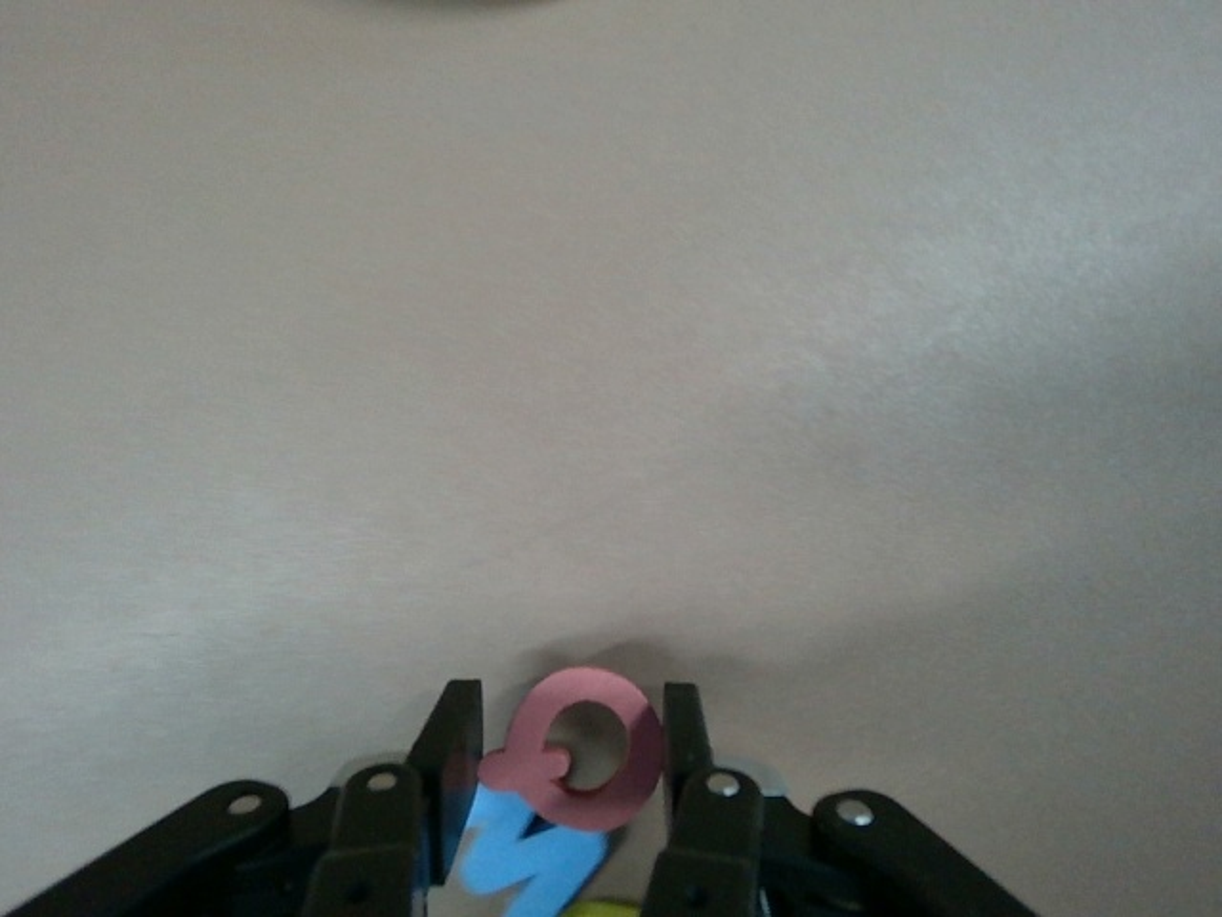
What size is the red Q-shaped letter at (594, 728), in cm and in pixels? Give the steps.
True span: about 3.1 cm
Edge pixels: (545, 816), (623, 678)
Span in the image = sqrt((623 - 545)^2 + (816 - 678)^2) = 159 px
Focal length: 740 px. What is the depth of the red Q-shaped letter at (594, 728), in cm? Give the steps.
Depth = focal length * true span / span in the image = 740 * 3.1 / 159 = 14.4 cm
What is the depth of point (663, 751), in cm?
14.5
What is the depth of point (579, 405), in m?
0.178
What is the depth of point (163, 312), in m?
0.186
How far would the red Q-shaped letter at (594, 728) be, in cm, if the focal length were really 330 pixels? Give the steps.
Depth = focal length * true span / span in the image = 330 * 3.1 / 159 = 6.4 cm
